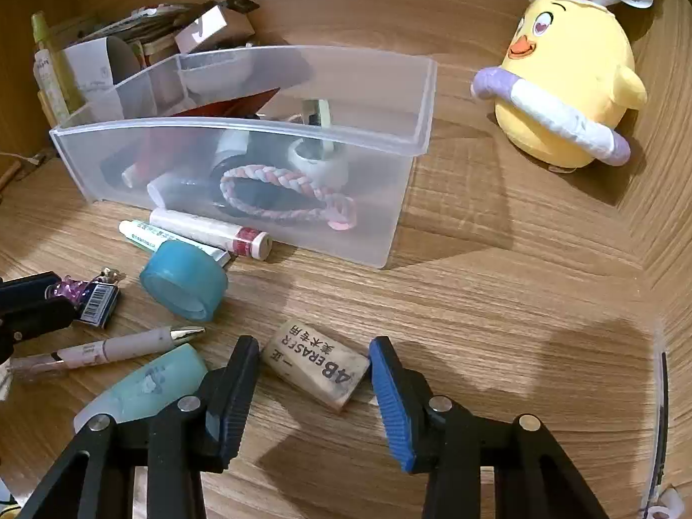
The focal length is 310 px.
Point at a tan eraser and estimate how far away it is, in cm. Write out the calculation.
Position in the image: (317, 368)
Opposite edges: (298, 389), (329, 337)
Span in pixels = sqrt((329 - 298)^2 + (389 - 337)^2) = 61 px
Actual span: about 2.4 cm
Distance = focal length * actual span / span in pixels = 310 * 2.4 / 61 = 12.2 cm
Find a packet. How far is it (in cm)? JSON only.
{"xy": [90, 295], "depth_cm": 14.5}
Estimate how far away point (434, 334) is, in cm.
13.1
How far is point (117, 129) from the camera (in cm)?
13.7
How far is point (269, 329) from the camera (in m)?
0.138
